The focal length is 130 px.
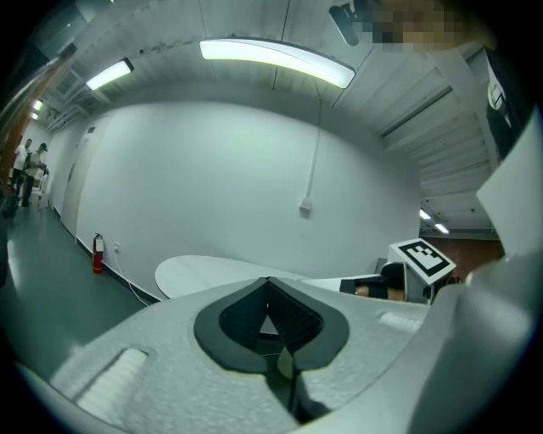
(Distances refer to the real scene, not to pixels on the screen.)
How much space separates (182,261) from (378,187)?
1949mm

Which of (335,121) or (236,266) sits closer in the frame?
(236,266)

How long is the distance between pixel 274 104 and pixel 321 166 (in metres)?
0.85

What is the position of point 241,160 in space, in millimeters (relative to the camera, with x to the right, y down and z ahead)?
(-259, -479, 1046)

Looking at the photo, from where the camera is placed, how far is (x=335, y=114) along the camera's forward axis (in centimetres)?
120.5

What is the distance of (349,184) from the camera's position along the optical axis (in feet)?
3.78

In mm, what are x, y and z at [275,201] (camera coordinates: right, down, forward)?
(35, -119, 1055)

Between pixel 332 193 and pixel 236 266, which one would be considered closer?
pixel 236 266

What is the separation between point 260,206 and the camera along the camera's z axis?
103.9 centimetres

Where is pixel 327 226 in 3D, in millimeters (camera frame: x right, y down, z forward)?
(504, 101, 1096)

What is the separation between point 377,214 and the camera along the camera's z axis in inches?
46.56

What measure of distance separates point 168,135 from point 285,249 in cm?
163.4

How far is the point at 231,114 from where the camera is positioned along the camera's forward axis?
1066mm

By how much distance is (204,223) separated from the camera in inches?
38.55

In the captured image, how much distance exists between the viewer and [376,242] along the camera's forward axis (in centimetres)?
116.1

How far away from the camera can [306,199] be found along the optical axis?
1041 mm

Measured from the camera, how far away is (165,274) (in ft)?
1.50

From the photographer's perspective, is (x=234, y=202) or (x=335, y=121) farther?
(x=335, y=121)

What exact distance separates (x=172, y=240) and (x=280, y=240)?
3.068 feet

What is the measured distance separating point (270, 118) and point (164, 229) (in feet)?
4.78

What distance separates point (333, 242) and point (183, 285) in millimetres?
1144
